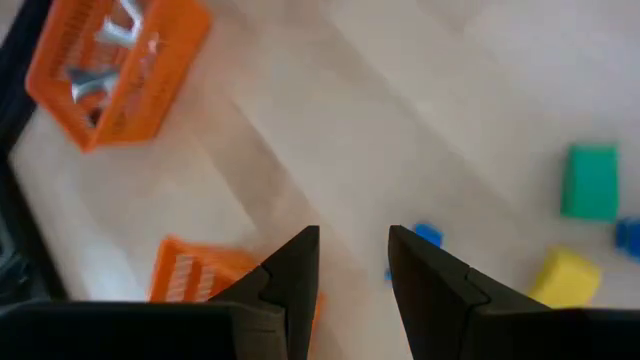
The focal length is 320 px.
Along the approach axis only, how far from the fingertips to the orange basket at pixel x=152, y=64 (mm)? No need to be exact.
177mm
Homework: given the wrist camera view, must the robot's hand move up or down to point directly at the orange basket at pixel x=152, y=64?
up
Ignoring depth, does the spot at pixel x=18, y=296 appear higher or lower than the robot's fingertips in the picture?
lower
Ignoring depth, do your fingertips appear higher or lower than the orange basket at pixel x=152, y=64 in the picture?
lower
